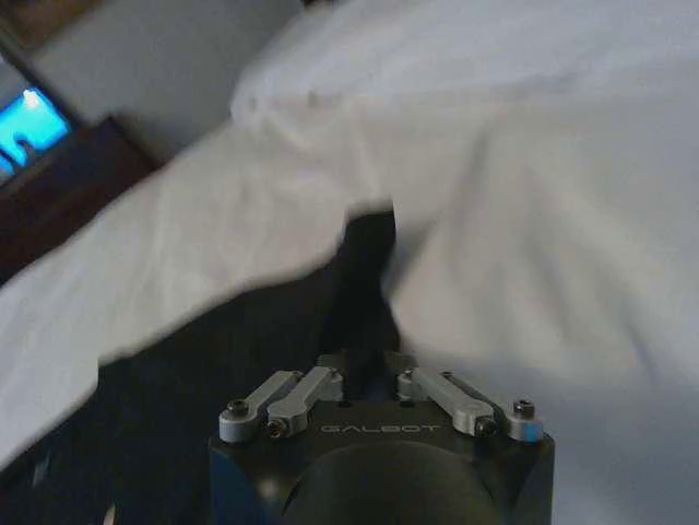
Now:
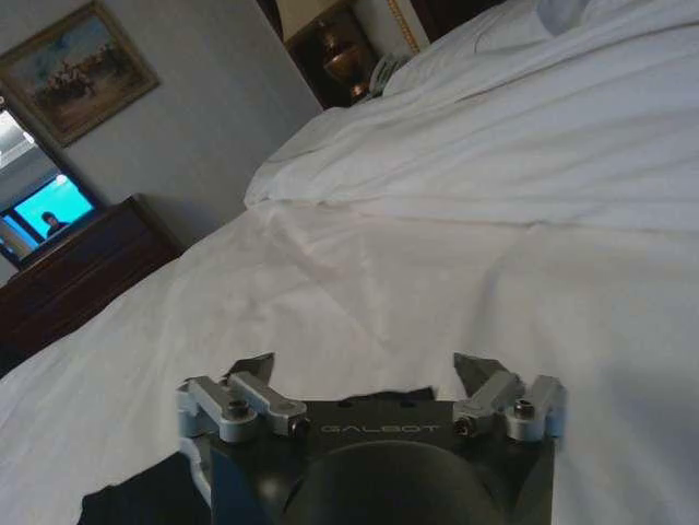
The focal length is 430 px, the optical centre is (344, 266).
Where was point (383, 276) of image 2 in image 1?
[379, 158]
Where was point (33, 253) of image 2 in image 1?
[10, 174]
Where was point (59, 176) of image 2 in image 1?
[27, 90]
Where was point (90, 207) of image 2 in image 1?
[66, 127]
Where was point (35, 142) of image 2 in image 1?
[0, 52]
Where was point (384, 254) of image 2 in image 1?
[380, 139]
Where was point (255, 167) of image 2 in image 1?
[238, 82]
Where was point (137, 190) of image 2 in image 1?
[114, 105]
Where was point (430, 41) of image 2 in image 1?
out of view
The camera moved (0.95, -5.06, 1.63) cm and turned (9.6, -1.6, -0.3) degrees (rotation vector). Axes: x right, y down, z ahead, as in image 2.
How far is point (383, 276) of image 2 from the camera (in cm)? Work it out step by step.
Same point in image 1: (379, 158)
Lens distortion: small
With the camera's turn undone = (379, 158) rotated by (-9.6, 1.6, 0.3) degrees = (390, 232)
Parallax in y = 232 - 276 = -44 px
Pixels from centre = 232 - 266 = -34 px
Depth = (focal length × move down - pixels from centre × move ahead) / parallax = (430 × (-5.06) - (-34) × 1.63) / (-44) = (-2175.8 - (-55.42)) / (-44) = -2120.38 / (-44) = 48.2 cm
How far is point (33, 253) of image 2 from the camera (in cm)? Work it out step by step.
Same point in image 1: (10, 174)
Lens distortion: small
With the camera's turn undone = (10, 174) rotated by (-9.6, 1.6, 0.3) degrees = (36, 247)
Parallax in y = 247 - 253 = -6 px, too small to triangulate
Depth by eye ≈ 293.5 cm
